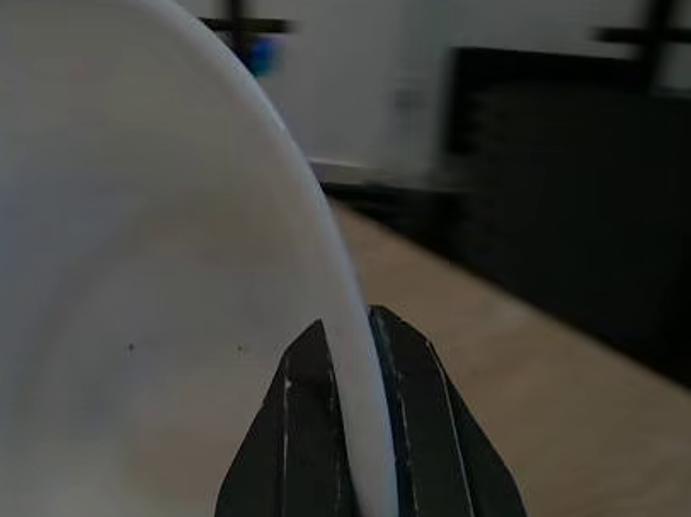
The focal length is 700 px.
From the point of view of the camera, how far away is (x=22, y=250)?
135 millimetres

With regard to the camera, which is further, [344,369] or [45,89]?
[45,89]

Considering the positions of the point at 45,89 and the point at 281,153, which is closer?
the point at 281,153

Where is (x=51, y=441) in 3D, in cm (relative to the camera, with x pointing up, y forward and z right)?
(-3.7, 13.8, -6.0)

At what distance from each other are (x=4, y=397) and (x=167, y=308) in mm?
46

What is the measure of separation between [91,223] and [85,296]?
0.01 m

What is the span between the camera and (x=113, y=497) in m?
0.13

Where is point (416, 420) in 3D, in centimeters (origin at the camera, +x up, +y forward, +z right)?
(-1.7, 7.5, 0.7)

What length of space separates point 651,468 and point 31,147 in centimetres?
30.8

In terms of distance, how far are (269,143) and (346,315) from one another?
0.02 meters

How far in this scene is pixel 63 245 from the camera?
0.13 metres

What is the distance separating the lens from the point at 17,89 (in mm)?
112

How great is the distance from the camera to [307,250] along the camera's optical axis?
0.254ft

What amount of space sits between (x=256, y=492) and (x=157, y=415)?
0.06 metres

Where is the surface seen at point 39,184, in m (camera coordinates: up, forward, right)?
(0.014, 0.127, -0.058)

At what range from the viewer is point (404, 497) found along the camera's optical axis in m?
0.07

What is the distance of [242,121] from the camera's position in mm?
76

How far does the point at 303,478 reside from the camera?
0.229 feet

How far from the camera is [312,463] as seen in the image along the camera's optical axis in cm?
7.1
